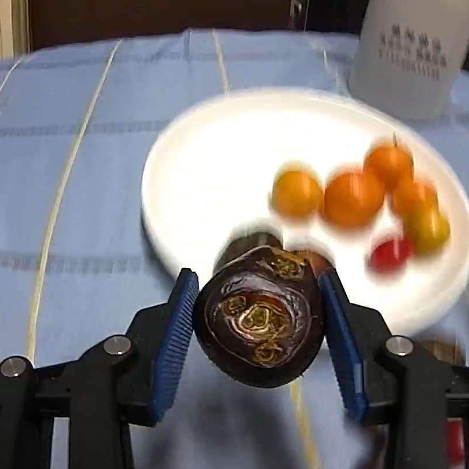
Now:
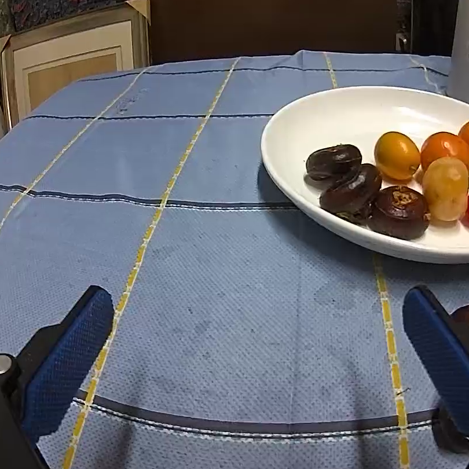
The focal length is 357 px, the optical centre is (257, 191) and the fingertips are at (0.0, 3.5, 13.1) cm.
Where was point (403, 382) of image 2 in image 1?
[319, 458]
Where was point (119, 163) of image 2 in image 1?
out of view
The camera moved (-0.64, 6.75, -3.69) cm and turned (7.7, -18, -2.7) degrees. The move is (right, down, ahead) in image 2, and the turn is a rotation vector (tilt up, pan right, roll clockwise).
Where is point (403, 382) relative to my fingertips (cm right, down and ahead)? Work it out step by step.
Same point in image 1: (319, 458)
Lens distortion: too large to triangulate
Estimated depth ≈ 15.1 cm
Right of the camera ≈ 7.4 cm
Down from the camera ≈ 9.7 cm
Offset = (right, down, depth) − fingertips = (7.4, 9.7, 15.1) − (0.0, 3.5, 13.1) = (7.4, 6.2, 2.0) cm
Is that point where the fingertips would close? no
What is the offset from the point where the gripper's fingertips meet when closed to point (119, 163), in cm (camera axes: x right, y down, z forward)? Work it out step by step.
Same point in image 1: out of view, so can't triangulate
Estimated depth ≈ 34.1 cm
Right of the camera ≈ -13.9 cm
Down from the camera ≈ -2.8 cm
Offset = (right, down, depth) − fingertips = (-13.9, -2.8, 34.1) − (0.0, 3.5, 13.1) = (-13.9, -6.3, 21.0) cm
Is that point where the fingertips would close? no
